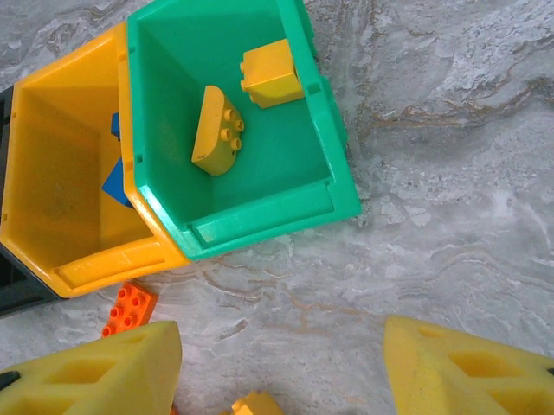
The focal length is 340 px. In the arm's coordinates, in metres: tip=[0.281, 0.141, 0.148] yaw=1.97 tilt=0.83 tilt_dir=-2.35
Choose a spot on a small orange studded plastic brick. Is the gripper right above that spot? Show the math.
Small orange studded plastic brick: at (135, 303)
Where the gripper would land: (365, 323)
Gap right in the image ≈ -0.174 m
Gap up in the image ≈ 0.017 m
Image right, in the arm's axes = (cos(yaw), sin(yaw)) = (cos(1.97), sin(1.97)) = (-0.389, 0.921)
Image up, in the arm's axes = (-sin(yaw), cos(yaw)) = (-0.921, -0.389)
Move = gap right × image right + gap up × image up = -0.174 × (-0.389, 0.921) + 0.017 × (-0.921, -0.389) = (0.052, -0.167) m
New position = tip + move = (0.281, 0.141) + (0.052, -0.167) = (0.333, -0.026) m
Distance to move = √(0.052² + (-0.167)²) = 0.175 m
Lined up (within 0.02 m)? 0.175 ≥ 0.02, so no
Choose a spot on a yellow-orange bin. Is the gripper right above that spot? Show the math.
Yellow-orange bin: at (85, 242)
Where the gripper would land: (365, 323)
Gap right in the image ≈ -0.225 m
Gap up in the image ≈ 0.068 m
Image right, in the arm's axes = (cos(yaw), sin(yaw)) = (cos(1.97), sin(1.97)) = (-0.389, 0.921)
Image up, in the arm's axes = (-sin(yaw), cos(yaw)) = (-0.921, -0.389)
Move = gap right × image right + gap up × image up = -0.225 × (-0.389, 0.921) + 0.068 × (-0.921, -0.389) = (0.025, -0.234) m
New position = tip + move = (0.281, 0.141) + (0.025, -0.234) = (0.306, -0.093) m
Distance to move = √(0.025² + (-0.234)²) = 0.235 m
Lined up (within 0.02 m)? 0.235 ≥ 0.02, so no
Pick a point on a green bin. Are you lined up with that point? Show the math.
Green bin: at (189, 58)
Where the gripper would land: (365, 323)
Gap right in the image ≈ -0.116 m
Gap up in the image ≈ 0.209 m
Image right, in the arm's axes = (cos(yaw), sin(yaw)) = (cos(1.97), sin(1.97)) = (-0.389, 0.921)
Image up, in the arm's axes = (-sin(yaw), cos(yaw)) = (-0.921, -0.389)
Move = gap right × image right + gap up × image up = -0.116 × (-0.389, 0.921) + 0.209 × (-0.921, -0.389) = (-0.147, -0.188) m
New position = tip + move = (0.281, 0.141) + (-0.147, -0.188) = (0.134, -0.047) m
Distance to move = √((-0.147)² + (-0.188)²) = 0.239 m
Lined up (within 0.02 m)? 0.239 ≥ 0.02, so no
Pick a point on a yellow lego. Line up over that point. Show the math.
Yellow lego: at (272, 84)
Where the gripper would land: (365, 323)
Gap right in the image ≈ -0.045 m
Gap up in the image ≈ 0.167 m
Image right, in the arm's axes = (cos(yaw), sin(yaw)) = (cos(1.97), sin(1.97)) = (-0.389, 0.921)
Image up, in the arm's axes = (-sin(yaw), cos(yaw)) = (-0.921, -0.389)
Move = gap right × image right + gap up × image up = -0.045 × (-0.389, 0.921) + 0.167 × (-0.921, -0.389) = (-0.136, -0.106) m
New position = tip + move = (0.281, 0.141) + (-0.136, -0.106) = (0.145, 0.035) m
Distance to move = √((-0.136)² + (-0.106)²) = 0.172 m
Lined up before the move (within 0.02 m)? 0.172 ≥ 0.02, so no
